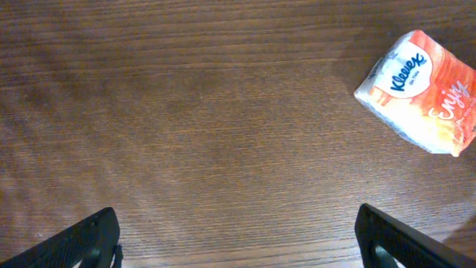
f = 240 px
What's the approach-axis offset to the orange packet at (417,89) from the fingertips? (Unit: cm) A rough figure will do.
Close to 8cm.
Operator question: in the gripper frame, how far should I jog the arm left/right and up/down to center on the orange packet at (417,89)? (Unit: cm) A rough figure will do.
The sideways and vertical offset from the gripper's axis to the orange packet at (417,89) is 11cm to the right and 3cm up.
